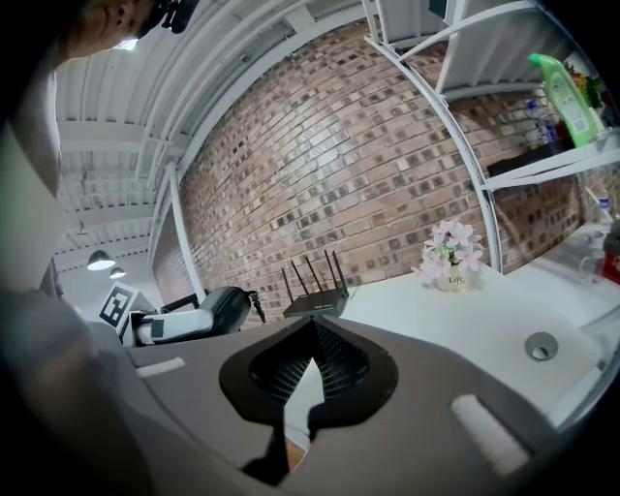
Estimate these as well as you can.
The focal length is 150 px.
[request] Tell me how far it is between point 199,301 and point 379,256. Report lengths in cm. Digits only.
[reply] 162
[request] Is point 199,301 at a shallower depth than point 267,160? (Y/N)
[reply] N
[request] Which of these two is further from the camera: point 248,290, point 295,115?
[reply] point 248,290
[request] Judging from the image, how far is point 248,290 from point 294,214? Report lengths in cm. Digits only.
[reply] 71
